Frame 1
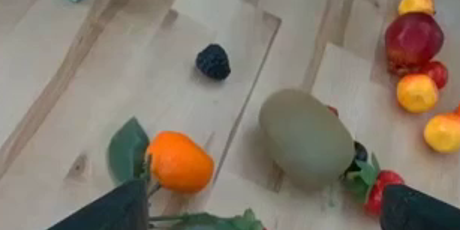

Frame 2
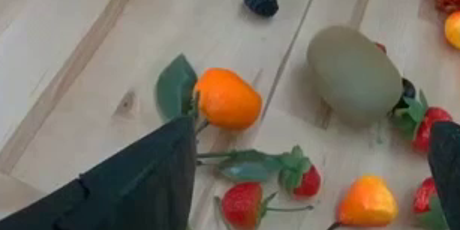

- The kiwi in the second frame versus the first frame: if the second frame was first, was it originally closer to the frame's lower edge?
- No
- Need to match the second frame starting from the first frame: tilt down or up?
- Down
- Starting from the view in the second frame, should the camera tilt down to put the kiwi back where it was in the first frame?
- No
